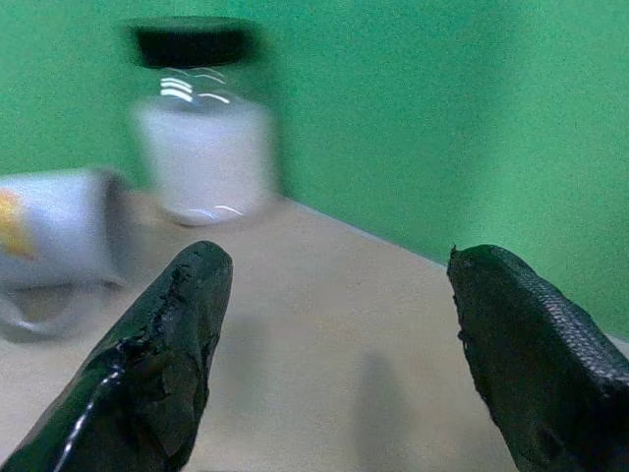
Depth reading at the surface at (525, 20)?
About 207 mm.

Compute the depth of the surface at (543, 78) in camera coordinates.
About 211 mm.

Which one is farther, camera-wise: the surface at (244, 94) or the surface at (543, 173)?
The surface at (244, 94).

Which has the larger depth value, the surface at (196, 404) or the surface at (237, 113)?
The surface at (237, 113).

Distance of the surface at (33, 203) from the lens?
About 225 mm.

